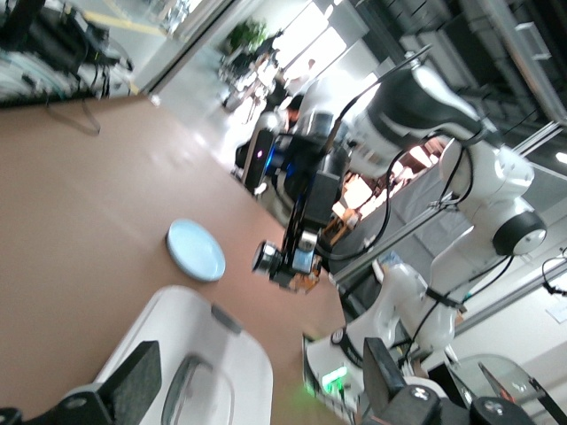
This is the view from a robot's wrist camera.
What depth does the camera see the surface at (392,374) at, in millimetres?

approximately 117 millimetres

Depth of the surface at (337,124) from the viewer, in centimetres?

approximately 47.9 centimetres

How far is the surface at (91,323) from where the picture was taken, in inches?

approximately 21.6 inches

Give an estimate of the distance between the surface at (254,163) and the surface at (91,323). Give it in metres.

approximately 0.373 metres

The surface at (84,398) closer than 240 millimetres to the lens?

yes

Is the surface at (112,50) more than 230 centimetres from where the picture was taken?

no

